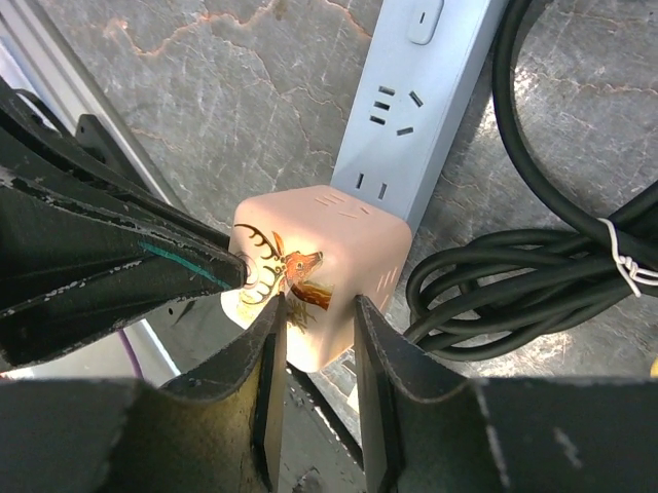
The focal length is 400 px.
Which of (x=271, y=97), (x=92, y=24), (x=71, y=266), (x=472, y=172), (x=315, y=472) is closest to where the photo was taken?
(x=71, y=266)

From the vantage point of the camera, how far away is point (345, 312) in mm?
145

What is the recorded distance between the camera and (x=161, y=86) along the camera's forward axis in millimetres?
301

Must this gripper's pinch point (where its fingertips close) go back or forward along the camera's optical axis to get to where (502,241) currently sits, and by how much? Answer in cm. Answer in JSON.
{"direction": "forward", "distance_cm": 2.5}

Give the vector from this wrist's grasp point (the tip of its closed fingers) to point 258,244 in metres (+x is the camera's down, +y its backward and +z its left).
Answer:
(-0.022, -0.002, 0.024)

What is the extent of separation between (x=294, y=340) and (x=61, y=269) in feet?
0.267

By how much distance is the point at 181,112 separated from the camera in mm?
294

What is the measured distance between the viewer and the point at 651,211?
0.135 metres

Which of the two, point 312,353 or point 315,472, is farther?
point 315,472

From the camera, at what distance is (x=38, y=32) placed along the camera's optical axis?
380 millimetres

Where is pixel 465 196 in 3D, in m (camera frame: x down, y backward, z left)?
(-0.024, -0.189, -0.065)

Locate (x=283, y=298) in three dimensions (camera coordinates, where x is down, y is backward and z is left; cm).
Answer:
(1.8, -14.1, 1.5)

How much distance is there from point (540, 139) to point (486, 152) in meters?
0.022

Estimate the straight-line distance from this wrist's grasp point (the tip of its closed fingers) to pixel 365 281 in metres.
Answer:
0.018

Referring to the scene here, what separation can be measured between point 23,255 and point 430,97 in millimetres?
154

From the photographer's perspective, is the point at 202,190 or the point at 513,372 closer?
the point at 513,372

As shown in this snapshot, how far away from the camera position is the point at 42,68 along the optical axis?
387 mm

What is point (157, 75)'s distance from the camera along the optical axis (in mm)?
300

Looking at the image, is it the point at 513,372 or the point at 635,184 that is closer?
the point at 635,184

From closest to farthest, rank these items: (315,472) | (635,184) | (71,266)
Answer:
1. (71,266)
2. (635,184)
3. (315,472)

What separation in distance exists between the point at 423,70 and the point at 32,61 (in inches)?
16.60

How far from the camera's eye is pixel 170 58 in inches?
11.38

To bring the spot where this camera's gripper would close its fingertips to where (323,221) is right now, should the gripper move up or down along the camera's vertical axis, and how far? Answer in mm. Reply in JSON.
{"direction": "up", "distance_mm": 30}

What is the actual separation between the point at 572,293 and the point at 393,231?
0.231 ft

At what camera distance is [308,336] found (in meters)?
0.147

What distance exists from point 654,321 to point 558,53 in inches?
4.42

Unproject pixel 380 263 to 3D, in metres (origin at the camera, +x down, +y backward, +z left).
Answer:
(0.006, -0.153, -0.020)
